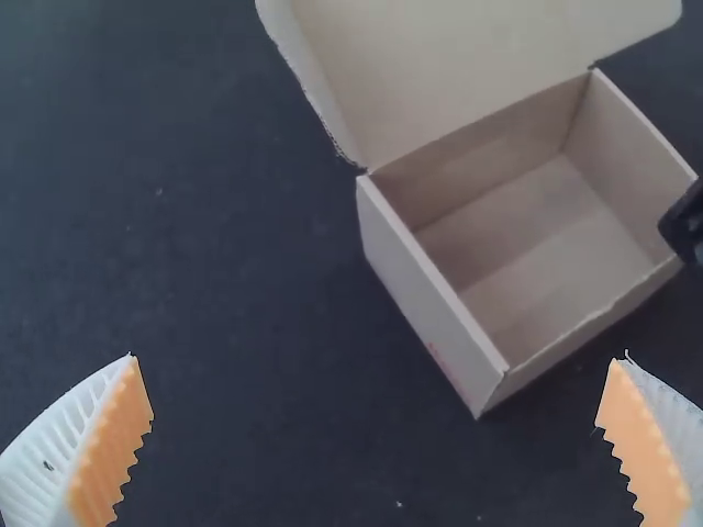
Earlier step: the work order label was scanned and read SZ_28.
Can you tell how far the box at 439,298 is from the camera? A rough figure will do.

The box at 439,298 is at a depth of 29cm.

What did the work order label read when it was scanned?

It read SZ_28.

Give the depth of the surface at 124,160 relative to the camera. A rough figure will do.

In camera coordinates, the surface at 124,160 has a depth of 43cm.

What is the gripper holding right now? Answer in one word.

Nothing

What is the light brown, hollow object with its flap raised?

It is an empty cardboard box with its lid open.

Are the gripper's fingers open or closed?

The gripper is open, with its two fingers spread wide apart.

need distance the surface at 348,477 to the box at 439,298
A rough figure will do.

The surface at 348,477 and the box at 439,298 are 12cm apart.

Distance, the surface at 567,165 to the surface at 593,260? A rough figure will do.

Measured point to point, the surface at 567,165 and the surface at 593,260 are 8cm apart.

